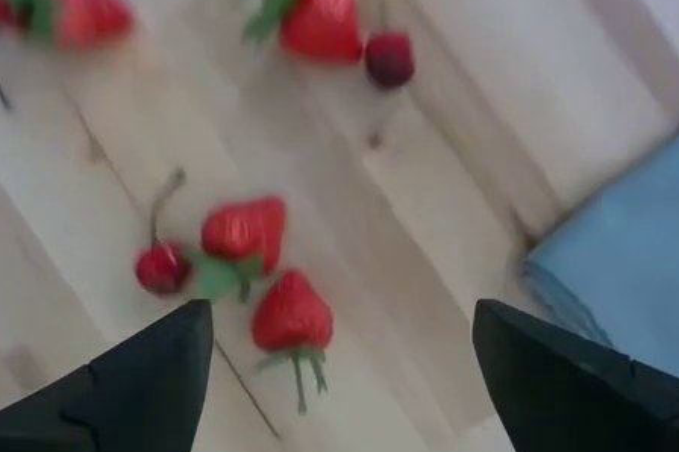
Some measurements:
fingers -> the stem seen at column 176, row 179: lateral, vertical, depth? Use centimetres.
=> Left: 6.7 cm / up: 0.4 cm / forward: 10.9 cm.
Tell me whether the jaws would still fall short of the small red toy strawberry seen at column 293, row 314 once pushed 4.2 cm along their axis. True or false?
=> True.
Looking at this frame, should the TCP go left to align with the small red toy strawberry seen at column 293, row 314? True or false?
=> True.
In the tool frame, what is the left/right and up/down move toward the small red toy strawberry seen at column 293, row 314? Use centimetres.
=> Left: 1.6 cm / down: 3.6 cm.
